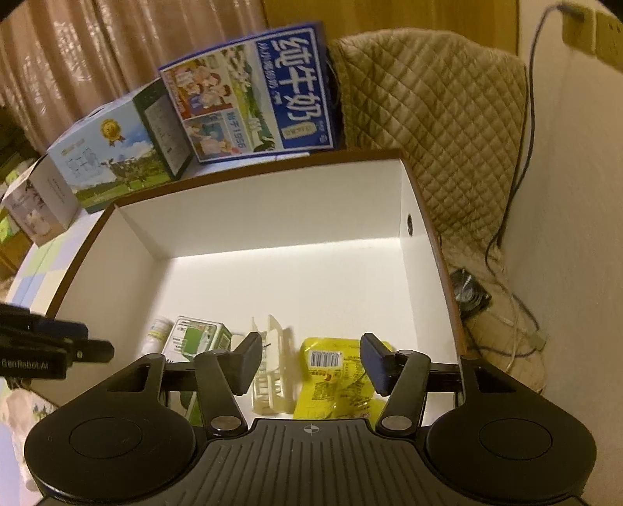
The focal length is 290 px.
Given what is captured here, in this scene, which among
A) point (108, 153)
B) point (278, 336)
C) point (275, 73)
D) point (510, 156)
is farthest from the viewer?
point (510, 156)

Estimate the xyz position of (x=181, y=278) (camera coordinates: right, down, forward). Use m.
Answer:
(-0.165, 0.011, 0.348)

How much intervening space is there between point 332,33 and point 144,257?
47.6 centimetres

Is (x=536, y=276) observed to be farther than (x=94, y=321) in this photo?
Yes

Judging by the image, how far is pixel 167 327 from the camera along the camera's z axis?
0.913ft

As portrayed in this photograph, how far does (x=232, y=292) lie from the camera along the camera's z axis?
321 mm

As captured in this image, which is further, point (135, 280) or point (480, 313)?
point (480, 313)

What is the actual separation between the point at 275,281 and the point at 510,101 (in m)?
0.565

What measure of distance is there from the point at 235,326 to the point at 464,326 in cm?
49.2

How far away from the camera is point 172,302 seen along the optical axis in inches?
12.89

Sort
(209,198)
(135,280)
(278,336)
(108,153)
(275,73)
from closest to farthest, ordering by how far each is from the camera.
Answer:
(278,336)
(209,198)
(135,280)
(275,73)
(108,153)

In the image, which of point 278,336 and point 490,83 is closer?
point 278,336

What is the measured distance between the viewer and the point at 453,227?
634mm

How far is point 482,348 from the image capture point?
522 mm

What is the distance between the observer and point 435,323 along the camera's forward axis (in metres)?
0.176

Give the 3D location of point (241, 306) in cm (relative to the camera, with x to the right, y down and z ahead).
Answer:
(-7.4, 3.9, 30.6)

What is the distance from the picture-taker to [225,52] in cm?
34.2

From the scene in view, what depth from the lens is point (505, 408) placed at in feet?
0.178

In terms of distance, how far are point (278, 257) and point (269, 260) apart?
11 mm

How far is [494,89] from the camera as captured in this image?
0.395 metres

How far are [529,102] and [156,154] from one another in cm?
74.3

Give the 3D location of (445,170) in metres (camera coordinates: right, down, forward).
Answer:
(0.280, -0.207, 0.535)

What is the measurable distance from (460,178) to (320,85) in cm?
35.8
